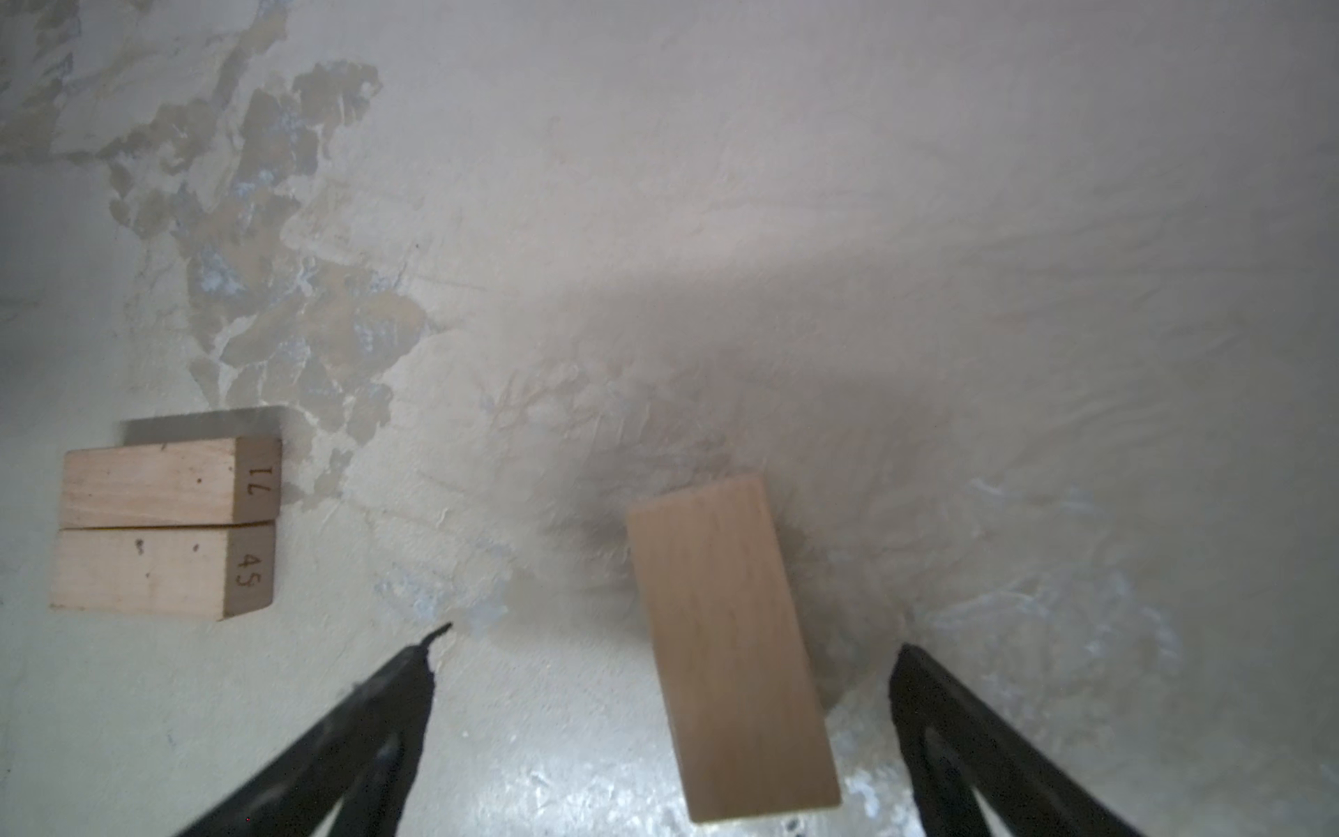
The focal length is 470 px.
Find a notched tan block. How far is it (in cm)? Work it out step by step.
Pixel: (178, 483)
Endpoints: (168, 443), (171, 524)
Apparent size = √((171 - 168)² + (524 - 443)²) = 81 px
Physical size ≈ 2.4 cm
Depth = focal length × physical size / apparent size = 470 × 2.4 / 81 = 13.9 cm
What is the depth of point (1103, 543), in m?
0.105
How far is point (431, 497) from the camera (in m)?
0.144
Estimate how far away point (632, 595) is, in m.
0.128
